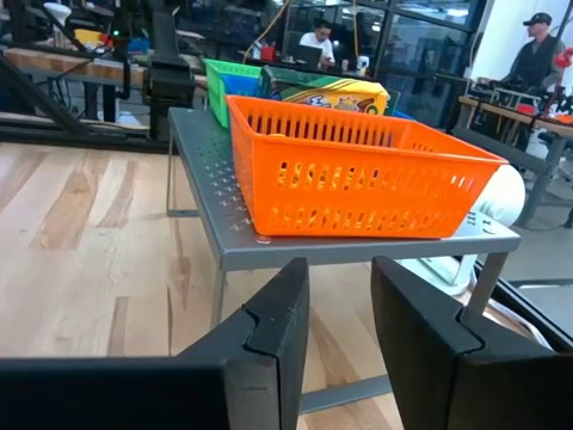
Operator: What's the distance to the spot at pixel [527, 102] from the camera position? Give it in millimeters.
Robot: 3265
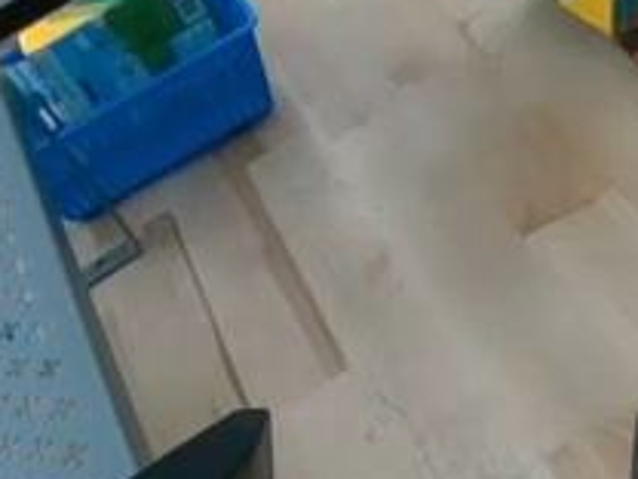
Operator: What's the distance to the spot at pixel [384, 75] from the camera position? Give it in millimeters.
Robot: 517
